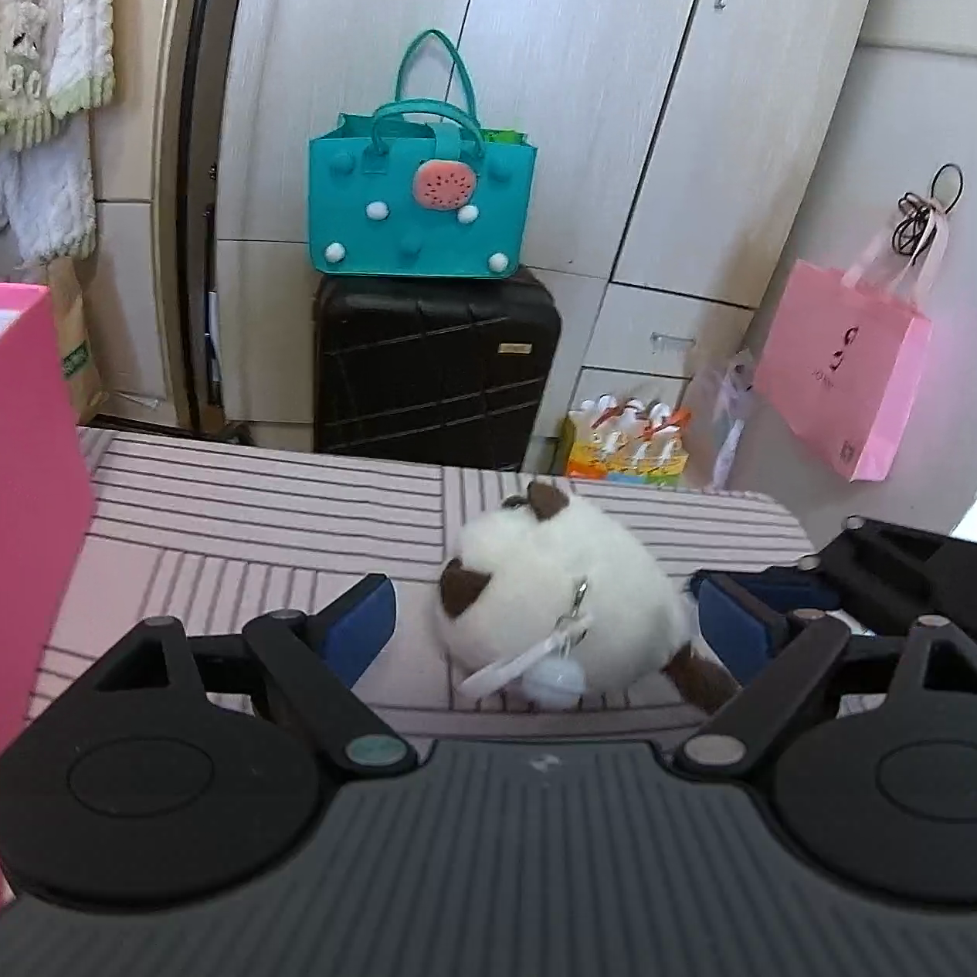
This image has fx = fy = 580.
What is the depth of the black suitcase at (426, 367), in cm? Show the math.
True size: about 34.4 cm
Edges: (314, 367), (548, 369)
Size in pixels = sqrt((548 - 314)^2 + (369 - 367)^2) = 234 px
Distance from the camera = focal length * true size / size in pixels = 580 * 34.4 / 234 = 85.3 cm
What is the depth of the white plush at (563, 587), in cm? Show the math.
True size: about 8.3 cm
Edges: (446, 567), (685, 608)
Size in pixels = sqrt((685 - 446)^2 + (608 - 567)^2) = 242 px
Distance from the camera = focal length * true size / size in pixels = 580 * 8.3 / 242 = 19.9 cm
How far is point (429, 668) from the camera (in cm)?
20.8
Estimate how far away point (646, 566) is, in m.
0.189
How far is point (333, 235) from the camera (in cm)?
69.7
